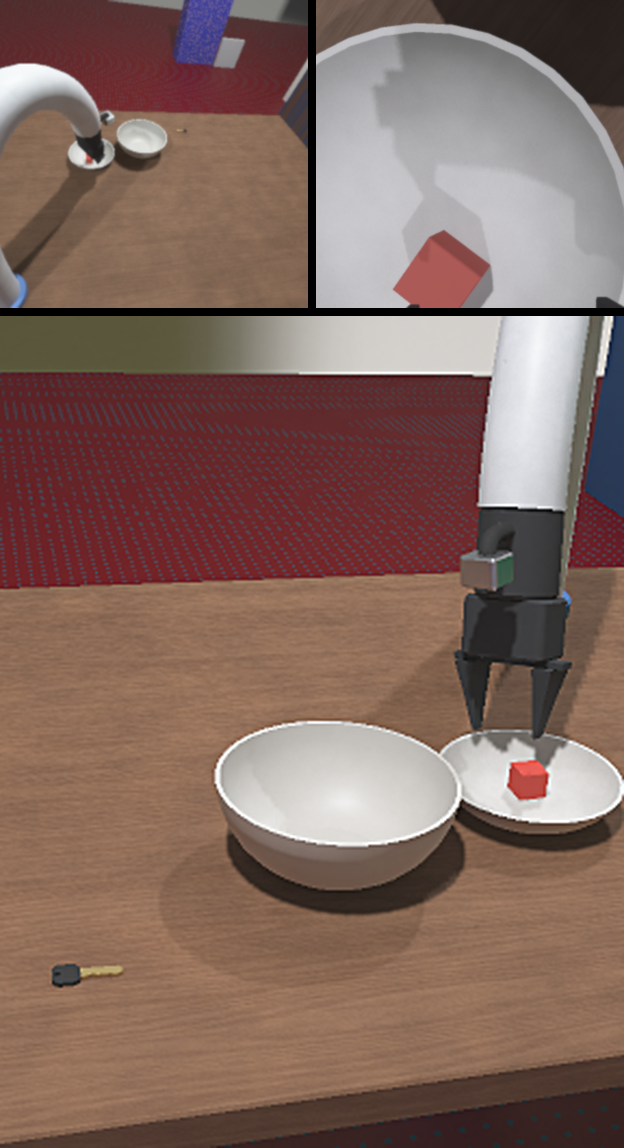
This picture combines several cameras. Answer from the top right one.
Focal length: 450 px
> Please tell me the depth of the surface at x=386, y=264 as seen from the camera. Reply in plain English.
The estimated depth of the surface at x=386, y=264 from the camera is 7.3 inches.
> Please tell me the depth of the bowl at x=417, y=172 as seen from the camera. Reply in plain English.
The estimated depth of the bowl at x=417, y=172 from the camera is 7.3 inches.
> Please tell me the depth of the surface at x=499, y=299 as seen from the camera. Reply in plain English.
The estimated depth of the surface at x=499, y=299 from the camera is 7.0 inches.
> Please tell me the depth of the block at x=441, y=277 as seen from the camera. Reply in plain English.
The estimated depth of the block at x=441, y=277 from the camera is 6.2 inches.
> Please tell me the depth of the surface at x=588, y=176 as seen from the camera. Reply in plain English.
The estimated depth of the surface at x=588, y=176 from the camera is 6.2 inches.
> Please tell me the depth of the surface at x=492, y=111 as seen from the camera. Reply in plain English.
The estimated depth of the surface at x=492, y=111 from the camera is 6.9 inches.
